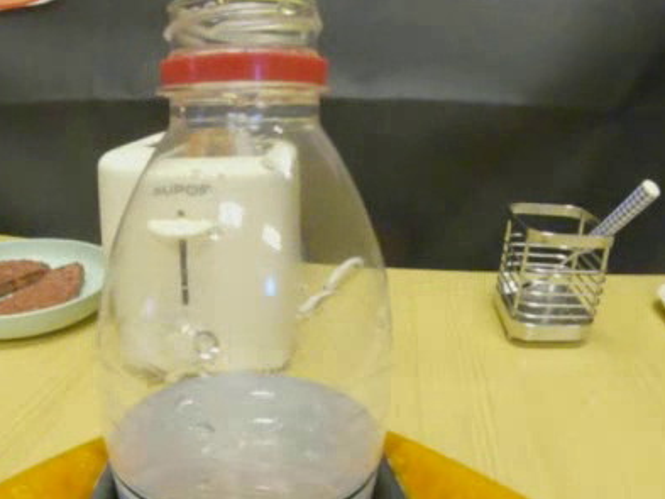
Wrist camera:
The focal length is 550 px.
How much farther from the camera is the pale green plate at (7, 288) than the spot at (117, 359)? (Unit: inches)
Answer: 13.5 inches
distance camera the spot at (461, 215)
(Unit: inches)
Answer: 24.7 inches
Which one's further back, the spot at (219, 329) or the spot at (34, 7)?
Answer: The spot at (34, 7)
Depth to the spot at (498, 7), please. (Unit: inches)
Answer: 22.3 inches
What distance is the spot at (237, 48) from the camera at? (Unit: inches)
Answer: 3.6 inches
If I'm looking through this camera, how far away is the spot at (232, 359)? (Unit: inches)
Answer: 3.7 inches
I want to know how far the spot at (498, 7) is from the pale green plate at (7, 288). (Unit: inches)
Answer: 24.5 inches
